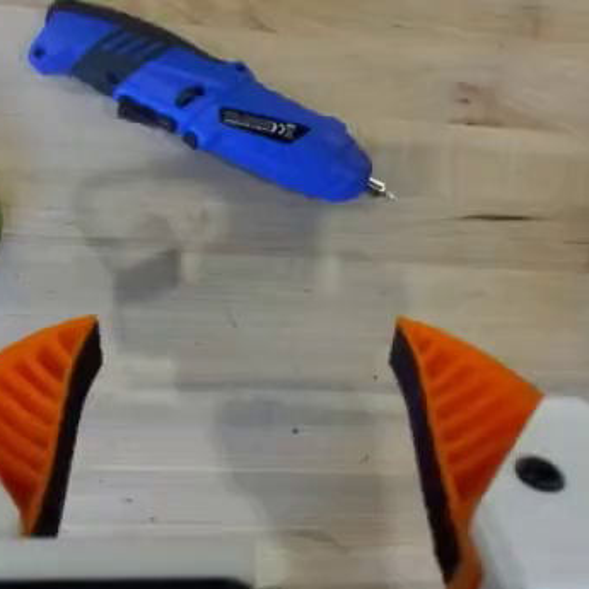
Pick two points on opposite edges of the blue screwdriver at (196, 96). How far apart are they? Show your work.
Actual span ≈ 20.3 cm
Edges: (42, 27), (371, 176)
Apparent span = √((371 − 42)² + (176 − 27)²) = 361 px
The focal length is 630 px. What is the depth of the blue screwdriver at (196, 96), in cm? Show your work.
Depth = focal length × actual span / apparent span = 630 × 20.3 / 361 = 35.4 cm
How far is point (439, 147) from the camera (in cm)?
41.4
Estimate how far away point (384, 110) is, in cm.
40.6
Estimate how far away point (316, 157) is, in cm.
35.9
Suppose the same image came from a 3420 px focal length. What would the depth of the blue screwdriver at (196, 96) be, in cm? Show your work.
Depth = focal length × actual span / apparent span = 3420 × 20.3 / 361 = 192.3 cm
